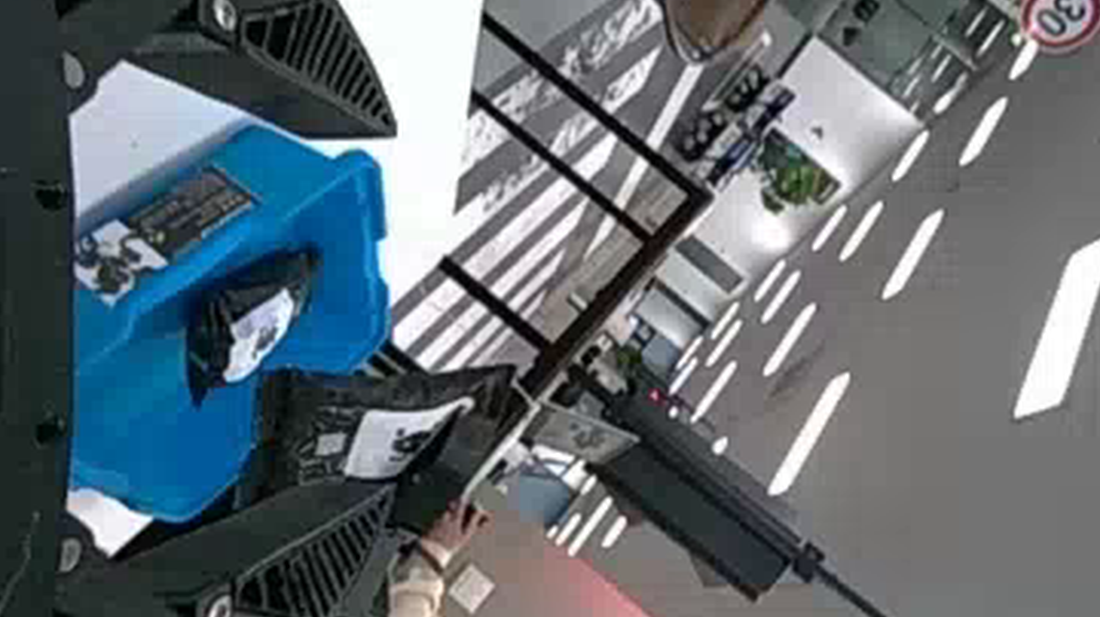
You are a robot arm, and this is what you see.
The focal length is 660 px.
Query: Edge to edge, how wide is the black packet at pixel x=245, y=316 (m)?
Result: Best guess: 0.061 m.
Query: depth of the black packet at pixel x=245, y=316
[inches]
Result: Estimated at 17.9 in.
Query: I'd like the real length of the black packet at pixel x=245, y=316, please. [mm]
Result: That's around 123 mm.
